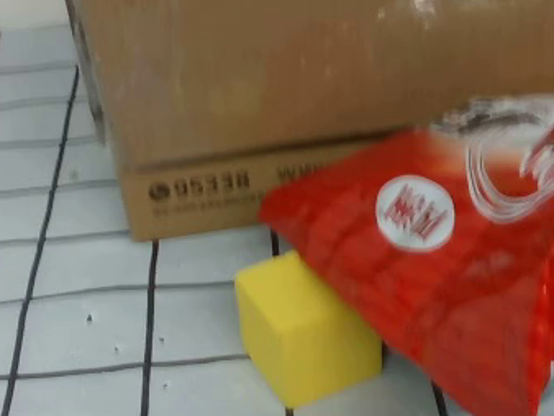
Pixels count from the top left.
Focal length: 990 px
Compute the depth of the point at (328, 159) in camera coordinates. Report lengths in m. A rough figure will do.
Its depth is about 0.39 m.
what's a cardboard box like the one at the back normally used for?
Packing and shipping goods
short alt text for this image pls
Cardboard box, yellow block and red packet on a gridded surface
The yellow foam block at (305, 331) — depth (m)? A rough figure will do.
0.31 m or so.
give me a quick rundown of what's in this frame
A large brown cardboard box sits on a light surface marked with a grid of dark lines. In front of it are a plain yellow block and a shiny red packet with a round white label. The packet partly covers both the box and the block.
